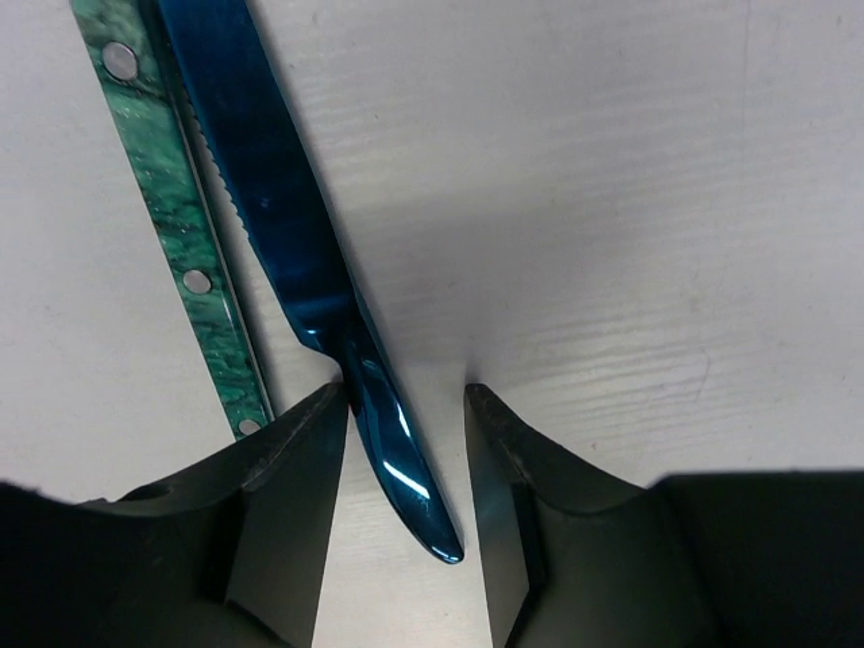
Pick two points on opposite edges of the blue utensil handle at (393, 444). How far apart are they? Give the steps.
Actual span ≈ 1.6 cm
Endpoints: (368, 454), (419, 435)
Span in pixels = √((419 - 368)² + (454 - 435)²) = 54 px
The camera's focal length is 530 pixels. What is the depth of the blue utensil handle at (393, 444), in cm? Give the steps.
Depth = focal length × actual span / span in pixels = 530 × 1.6 / 54 = 15.7 cm
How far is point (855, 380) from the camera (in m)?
0.144
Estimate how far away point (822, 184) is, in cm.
11.3
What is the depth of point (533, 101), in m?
0.104
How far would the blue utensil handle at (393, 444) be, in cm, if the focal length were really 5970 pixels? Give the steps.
Depth = focal length × actual span / span in pixels = 5970 × 1.6 / 54 = 176.9 cm
